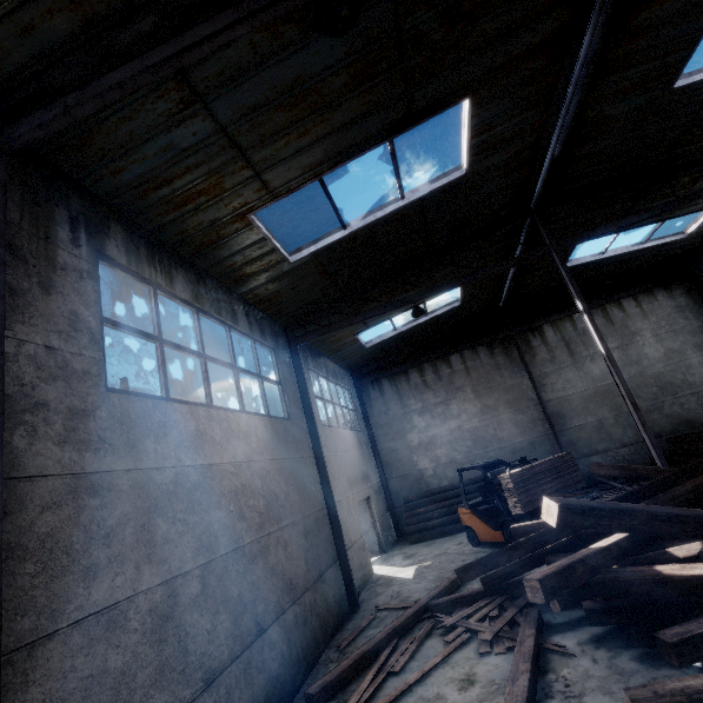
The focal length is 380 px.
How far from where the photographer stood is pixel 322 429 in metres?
12.0

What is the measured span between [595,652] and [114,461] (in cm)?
670

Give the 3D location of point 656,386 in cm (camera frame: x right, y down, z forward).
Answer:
(1294, 152, 1579)

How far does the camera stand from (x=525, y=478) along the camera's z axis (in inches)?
381

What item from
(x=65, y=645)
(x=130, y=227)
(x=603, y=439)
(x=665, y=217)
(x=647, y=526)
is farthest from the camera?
(x=603, y=439)

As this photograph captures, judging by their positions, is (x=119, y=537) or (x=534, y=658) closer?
(x=119, y=537)

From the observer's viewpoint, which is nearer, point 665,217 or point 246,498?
point 246,498

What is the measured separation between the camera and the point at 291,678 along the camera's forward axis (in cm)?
619

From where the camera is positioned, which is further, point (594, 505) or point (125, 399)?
point (125, 399)

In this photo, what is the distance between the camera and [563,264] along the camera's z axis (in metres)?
9.96

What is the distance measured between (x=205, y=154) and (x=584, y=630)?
30.1 feet

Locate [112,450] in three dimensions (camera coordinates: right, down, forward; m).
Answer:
(-2.79, 1.16, 4.43)

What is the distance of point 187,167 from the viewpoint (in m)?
5.80

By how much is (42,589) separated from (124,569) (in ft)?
2.80

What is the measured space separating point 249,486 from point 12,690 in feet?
13.4

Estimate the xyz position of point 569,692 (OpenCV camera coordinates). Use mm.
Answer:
(2608, 4090, 4446)

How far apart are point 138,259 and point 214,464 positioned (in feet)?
11.5

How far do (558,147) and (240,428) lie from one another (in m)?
9.01

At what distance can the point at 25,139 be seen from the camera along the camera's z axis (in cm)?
401

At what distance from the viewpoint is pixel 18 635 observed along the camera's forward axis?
3.04m

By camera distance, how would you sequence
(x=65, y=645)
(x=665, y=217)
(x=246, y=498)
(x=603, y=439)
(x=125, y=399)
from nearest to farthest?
(x=65, y=645) → (x=125, y=399) → (x=246, y=498) → (x=665, y=217) → (x=603, y=439)

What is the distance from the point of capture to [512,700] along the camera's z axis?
427 centimetres

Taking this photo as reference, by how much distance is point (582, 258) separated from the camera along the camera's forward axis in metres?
14.9
